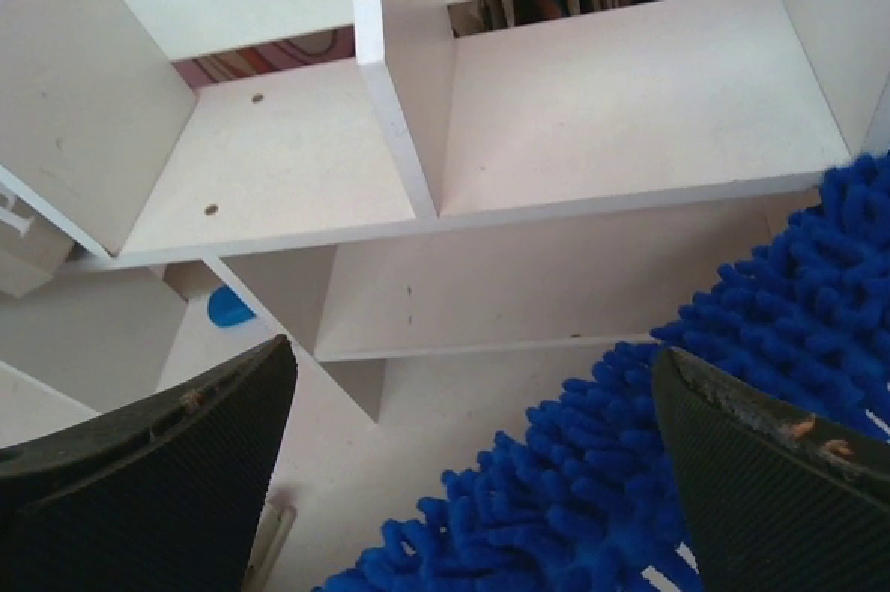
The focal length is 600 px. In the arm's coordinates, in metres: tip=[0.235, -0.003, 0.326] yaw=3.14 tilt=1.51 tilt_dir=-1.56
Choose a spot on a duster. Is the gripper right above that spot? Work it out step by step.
Duster: at (782, 355)
Spot straight below the gripper: (527, 465)
Error right in the picture ≈ 0.091 m
Error up in the picture ≈ 0.026 m
Picture right, in the arm's axes = (cos(yaw), sin(yaw)) = (cos(3.14), sin(3.14)) = (-1.000, 0.002)
Picture up, in the arm's axes = (-sin(yaw), cos(yaw)) = (-0.002, -1.000)
Move = error right × picture right + error up × picture up = 0.091 × (-1.000, 0.002) + 0.026 × (-0.002, -1.000) = (-0.091, -0.026) m
New position = tip + move = (0.235, -0.003) + (-0.091, -0.026) = (0.144, -0.029) m
Distance to move = √((-0.091)² + (-0.026)²) = 0.095 m
Lined up (within 0.02 m)? 0.095 ≥ 0.02, so no
